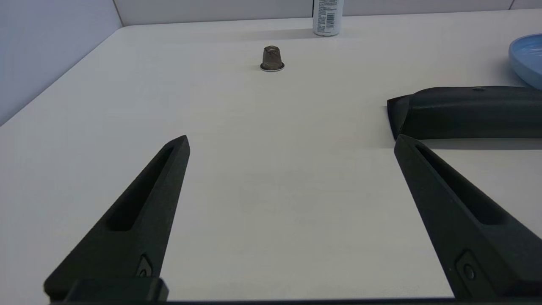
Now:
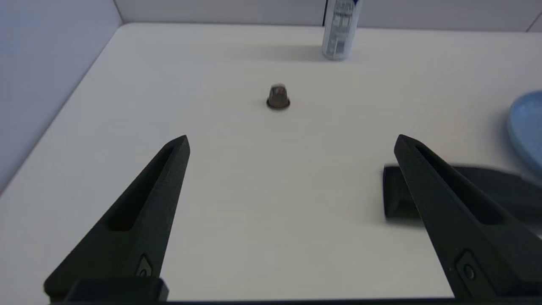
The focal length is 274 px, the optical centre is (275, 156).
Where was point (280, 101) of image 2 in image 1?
[275, 63]
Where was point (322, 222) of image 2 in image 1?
[325, 149]
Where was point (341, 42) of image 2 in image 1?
[331, 15]
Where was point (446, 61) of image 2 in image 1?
[435, 31]
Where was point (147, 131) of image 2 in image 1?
[139, 93]
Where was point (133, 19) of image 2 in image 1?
[132, 22]
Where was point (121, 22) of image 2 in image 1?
[120, 25]
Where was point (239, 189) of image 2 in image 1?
[233, 129]
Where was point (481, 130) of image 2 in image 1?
[483, 73]
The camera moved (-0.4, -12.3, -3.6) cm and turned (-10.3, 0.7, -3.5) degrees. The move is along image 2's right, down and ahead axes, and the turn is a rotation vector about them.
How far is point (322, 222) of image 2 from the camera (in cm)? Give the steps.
Match in image 1: (325, 149)
Lens distortion: small
Corrected for the turn = (325, 149) rotated by (10.3, -0.7, 3.5) degrees = (324, 102)
Shift in y = 102 - 222 = -120 px
Pixels from centre = 102 - 156 = -54 px
Depth = (focal length * move down - pixels from centre * move ahead) / shift = (274 * (-12.3) - (-54) * (-3.6)) / (-120) = (-3370.2 - 194.4) / (-120) = -3564.6 / (-120) = 29.7 cm
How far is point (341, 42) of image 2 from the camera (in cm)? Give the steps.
Match in image 1: (331, 15)
Lens distortion: small
Corrected for the turn = (331, 15) rotated by (10.3, -0.7, 3.5) degrees = (345, -50)
Shift in y = -50 - 42 = -92 px
Pixels from centre = -50 - 156 = -206 px
Depth = (focal length * move down - pixels from centre * move ahead) / shift = (274 * (-12.3) - (-206) * (-3.6)) / (-92) = (-3370.2 - 741.6) / (-92) = -4111.8 / (-92) = 44.7 cm
